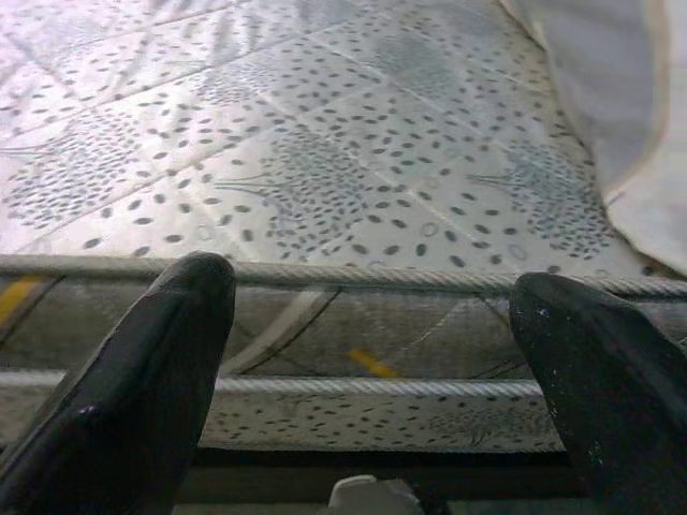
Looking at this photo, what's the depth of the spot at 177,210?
Maybe 25.4 cm.
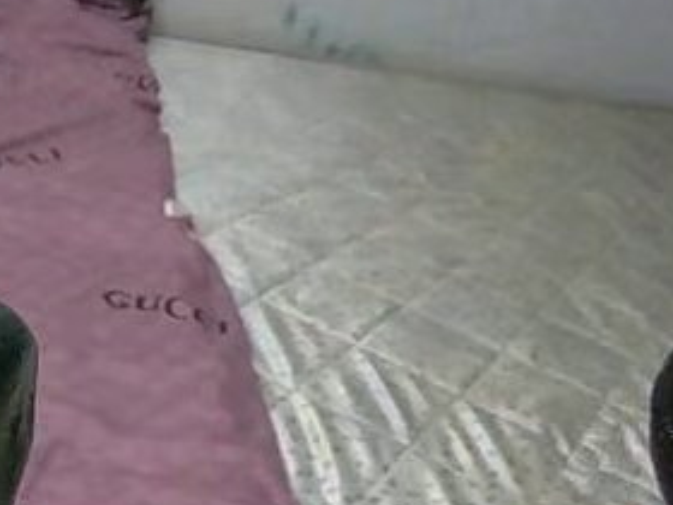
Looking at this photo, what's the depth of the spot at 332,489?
Maybe 64.6 cm.
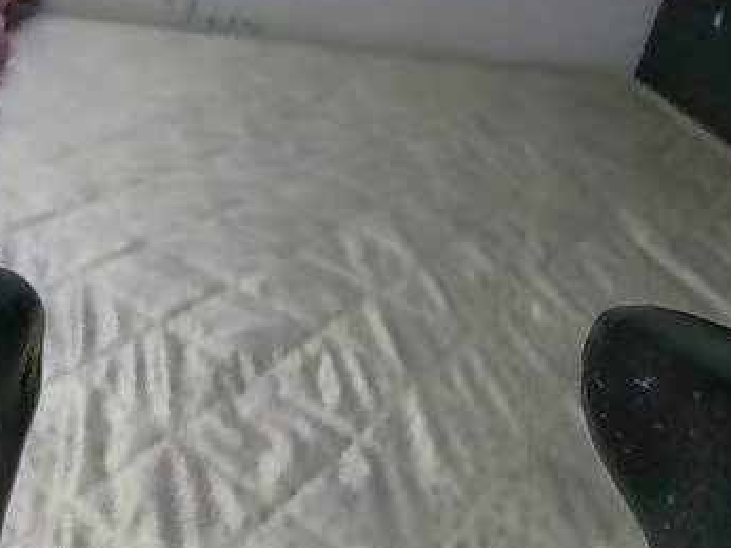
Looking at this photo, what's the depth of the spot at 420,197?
Maybe 102.5 cm.
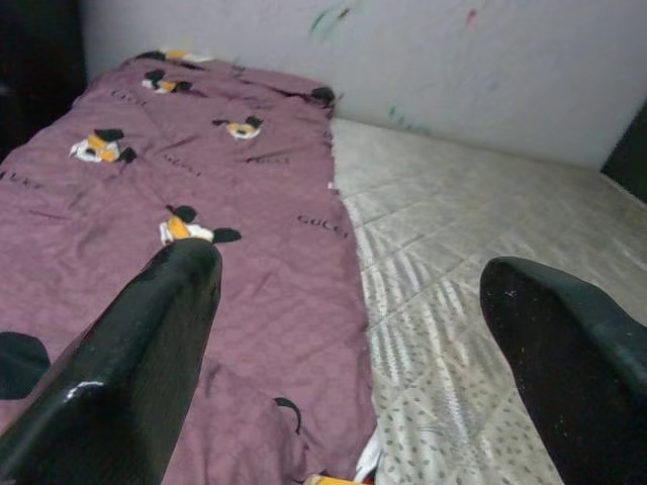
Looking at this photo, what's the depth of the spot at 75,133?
Maybe 83.3 cm.
